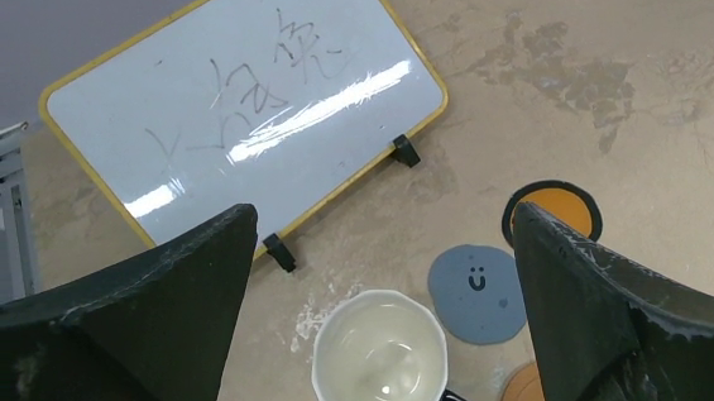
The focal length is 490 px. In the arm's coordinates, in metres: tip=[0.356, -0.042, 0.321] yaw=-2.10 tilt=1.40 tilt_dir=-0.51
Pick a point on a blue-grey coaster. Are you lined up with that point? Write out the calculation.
Blue-grey coaster: at (473, 282)
Going straight down, the gripper lands at: (423, 344)
Error right in the picture ≈ 0.041 m
Error up in the picture ≈ 0.062 m
Picture right, in the arm's axes = (cos(yaw), sin(yaw)) = (cos(-2.10), sin(-2.10)) = (-0.505, -0.863)
Picture up, in the arm's axes = (-sin(yaw), cos(yaw)) = (0.863, -0.505)
Move = error right · picture right + error up · picture up = 0.041 · (-0.505, -0.863) + 0.062 · (0.863, -0.505) = (0.033, -0.067) m
Goal = tip + move = (0.356, -0.042) + (0.033, -0.067) = (0.389, -0.109) m
Distance to move = √(0.033² + (-0.067)²) = 0.075 m
Lined up (within 0.02 m)? 0.075 ≥ 0.02, so no
